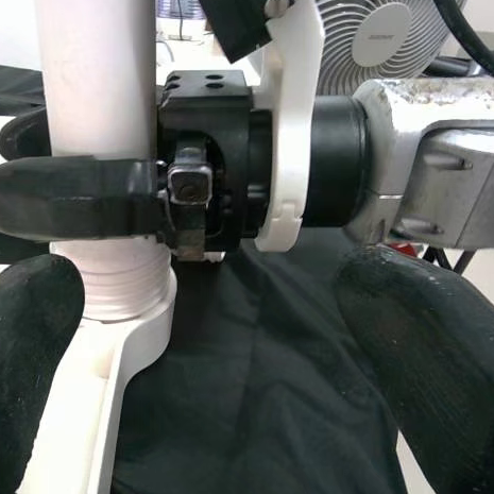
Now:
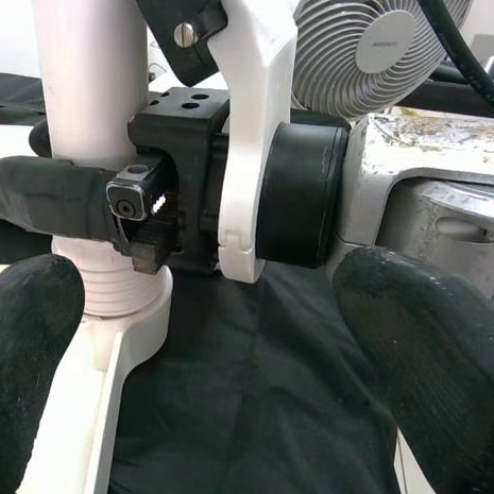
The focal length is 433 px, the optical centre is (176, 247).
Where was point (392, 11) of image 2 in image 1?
[389, 3]
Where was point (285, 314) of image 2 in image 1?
[285, 307]
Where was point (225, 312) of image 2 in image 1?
[225, 305]
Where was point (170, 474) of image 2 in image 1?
[173, 469]
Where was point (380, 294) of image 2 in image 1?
on the gripper
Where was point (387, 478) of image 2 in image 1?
[391, 470]
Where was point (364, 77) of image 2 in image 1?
[360, 70]
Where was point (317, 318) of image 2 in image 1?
[317, 310]
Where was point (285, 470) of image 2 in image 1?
[289, 463]
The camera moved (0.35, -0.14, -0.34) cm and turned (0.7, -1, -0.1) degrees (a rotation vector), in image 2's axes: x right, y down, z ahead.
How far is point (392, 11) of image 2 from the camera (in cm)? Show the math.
Same point in image 1: (389, 3)
Lens distortion: small
Corrected for the turn = (389, 3) rotated by (-0.7, 1, 0.1) degrees = (397, 8)
Shift in x = 397 - 392 = 5 px, too small to triangulate
Depth ≈ 50.0 cm
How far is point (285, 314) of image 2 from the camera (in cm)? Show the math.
Same point in image 1: (285, 307)
Lens distortion: small
Corrected for the turn = (285, 307) rotated by (-0.7, 1, 0.1) degrees = (293, 313)
Shift in x = 293 - 285 = 8 px, too small to triangulate
Depth ≈ 22.7 cm
